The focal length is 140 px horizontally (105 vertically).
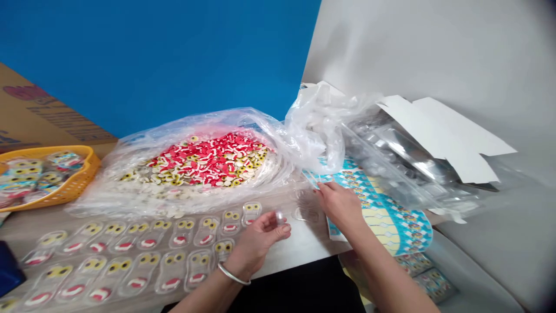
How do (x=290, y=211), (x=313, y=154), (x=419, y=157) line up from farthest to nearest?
1. (x=419, y=157)
2. (x=290, y=211)
3. (x=313, y=154)

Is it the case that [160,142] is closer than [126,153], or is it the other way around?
[160,142]

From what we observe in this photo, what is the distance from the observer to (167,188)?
407 millimetres

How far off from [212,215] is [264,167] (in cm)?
22.1

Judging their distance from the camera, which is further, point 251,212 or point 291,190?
point 291,190

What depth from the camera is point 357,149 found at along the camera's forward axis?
496 millimetres

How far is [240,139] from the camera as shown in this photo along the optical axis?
0.465 meters

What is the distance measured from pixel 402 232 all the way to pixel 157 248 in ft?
2.022

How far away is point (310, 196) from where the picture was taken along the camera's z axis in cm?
41.7

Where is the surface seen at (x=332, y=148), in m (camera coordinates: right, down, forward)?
(0.225, -0.042, 0.521)

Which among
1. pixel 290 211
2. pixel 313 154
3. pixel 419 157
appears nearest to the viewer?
pixel 313 154

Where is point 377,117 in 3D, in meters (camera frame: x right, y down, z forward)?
(0.417, -0.208, 0.542)

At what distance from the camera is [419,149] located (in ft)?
1.412

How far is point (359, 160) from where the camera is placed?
507 millimetres

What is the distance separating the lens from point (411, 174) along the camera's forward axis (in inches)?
16.93

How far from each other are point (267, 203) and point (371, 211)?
30.9 cm

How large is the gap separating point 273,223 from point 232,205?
0.406 ft

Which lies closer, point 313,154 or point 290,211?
point 313,154

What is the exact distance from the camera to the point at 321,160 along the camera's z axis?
0.528m

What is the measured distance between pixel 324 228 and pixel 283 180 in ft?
0.647

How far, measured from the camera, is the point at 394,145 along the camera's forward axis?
0.436 meters

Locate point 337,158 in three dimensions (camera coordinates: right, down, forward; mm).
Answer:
(234, 12, 499)

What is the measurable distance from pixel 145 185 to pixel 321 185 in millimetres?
497
